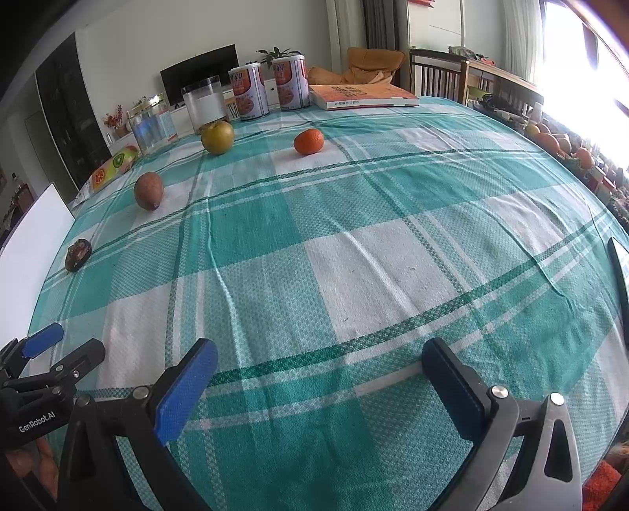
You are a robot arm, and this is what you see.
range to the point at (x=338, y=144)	10.3in
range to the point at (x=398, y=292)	5.1in
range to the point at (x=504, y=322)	4.3in
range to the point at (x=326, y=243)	6.3in
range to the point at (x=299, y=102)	15.6in
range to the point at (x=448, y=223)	6.4in
